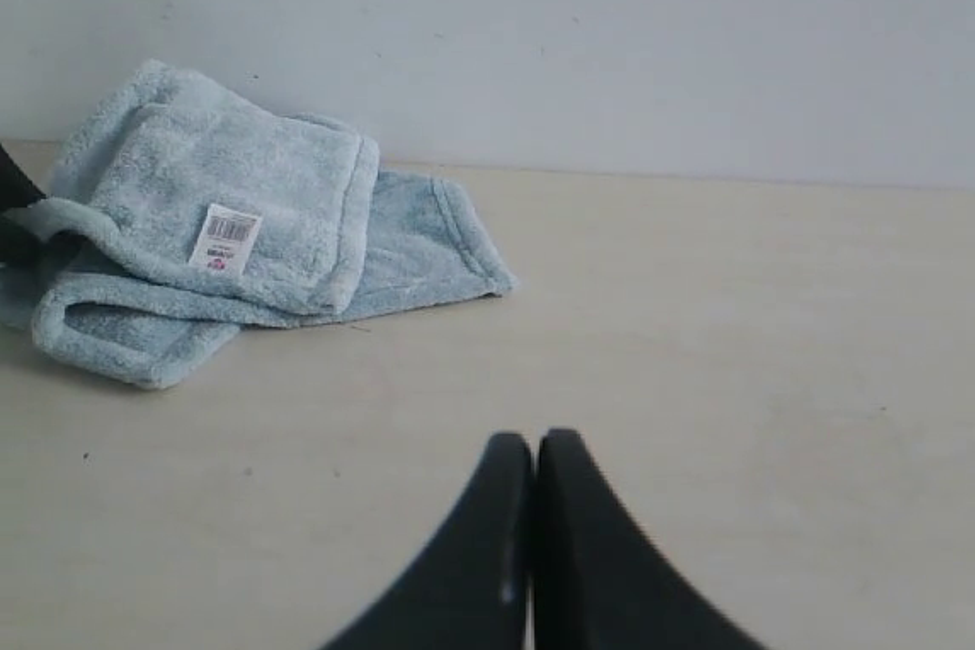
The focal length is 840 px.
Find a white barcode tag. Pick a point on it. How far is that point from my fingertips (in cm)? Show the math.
Where the fingertips would meet: at (537, 494), depth ≈ 12.0 cm
White barcode tag: at (228, 233), depth ≈ 48.1 cm
Ahead = object depth − fingertip depth = 48.1 − 12.0 = 36.1 cm
Right of the fingertips ≈ -17.8 cm
Down from the fingertips ≈ -5.4 cm
Distance = √(ahead² + right² + down²) = √(36.1² + (-17.8)² + (-5.4)²) = 40.6 cm
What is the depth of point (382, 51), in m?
0.644
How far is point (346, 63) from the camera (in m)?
0.650
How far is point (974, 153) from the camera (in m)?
0.681
